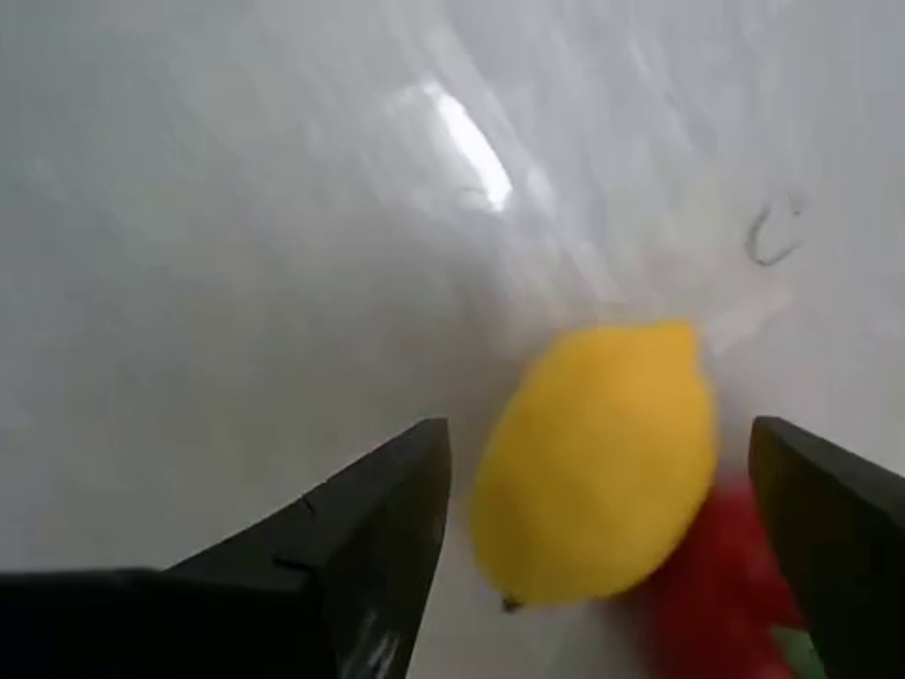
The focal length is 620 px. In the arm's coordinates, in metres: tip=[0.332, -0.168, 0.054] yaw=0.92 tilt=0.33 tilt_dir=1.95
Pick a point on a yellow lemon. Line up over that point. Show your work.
Yellow lemon: at (598, 463)
Going straight down, the gripper lands at: (591, 436)
Error right in the image: about 0.001 m
Error up in the image: about -0.005 m
Image right, in the arm's axes = (cos(yaw), sin(yaw)) = (cos(0.92), sin(0.92)) = (0.606, 0.796)
Image up, in the arm's axes = (-sin(yaw), cos(yaw)) = (-0.796, 0.606)
Move = error right * image right + error up * image up = 0.001 * (0.606, 0.796) + (-0.005) * (-0.796, 0.606) = (0.005, -0.002) m
Target = tip + move = (0.332, -0.168) + (0.005, -0.002) = (0.337, -0.170) m
Length of the move = sqrt(0.005^2 + (-0.002)^2) = 0.005 m
Lined up to begin with (within 0.02 m)? 0.005 < 0.02, so yes
